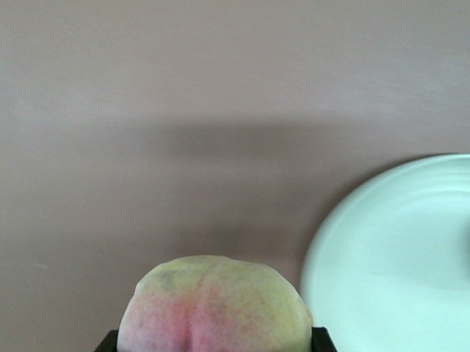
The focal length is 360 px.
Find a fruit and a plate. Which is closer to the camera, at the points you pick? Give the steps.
Fruit: at (214, 334), depth ≈ 11.9 cm
Plate: at (406, 294), depth ≈ 30.3 cm
Depths: 11.9 < 30.3
Answer: fruit
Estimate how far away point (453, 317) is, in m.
0.297
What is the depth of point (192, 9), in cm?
29.5
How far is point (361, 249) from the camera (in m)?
0.301
